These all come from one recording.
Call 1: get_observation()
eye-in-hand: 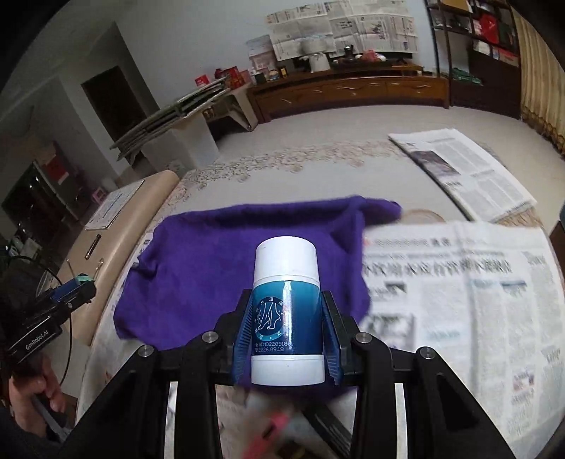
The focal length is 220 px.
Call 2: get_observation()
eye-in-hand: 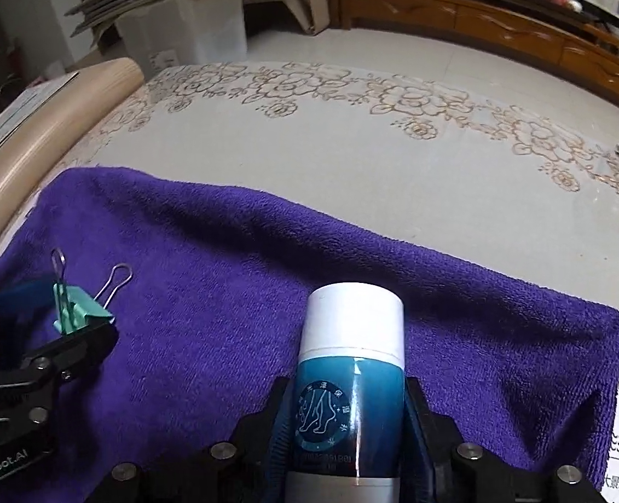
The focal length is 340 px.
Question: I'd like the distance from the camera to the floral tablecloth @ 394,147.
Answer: Estimated at 21.4 cm.

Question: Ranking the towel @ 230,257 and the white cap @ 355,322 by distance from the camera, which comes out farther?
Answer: It would be the towel.

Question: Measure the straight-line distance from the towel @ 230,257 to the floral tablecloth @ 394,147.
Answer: Around 13.0 cm, point to point.

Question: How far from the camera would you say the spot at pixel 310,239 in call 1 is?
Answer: Looks like 26.5 cm.

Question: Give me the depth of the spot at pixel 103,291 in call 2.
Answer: I'd estimate 16.3 cm.

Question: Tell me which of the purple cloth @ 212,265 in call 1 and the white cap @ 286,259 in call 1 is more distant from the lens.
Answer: It would be the purple cloth.

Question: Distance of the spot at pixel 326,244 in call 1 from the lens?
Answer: Looks like 25.4 cm.

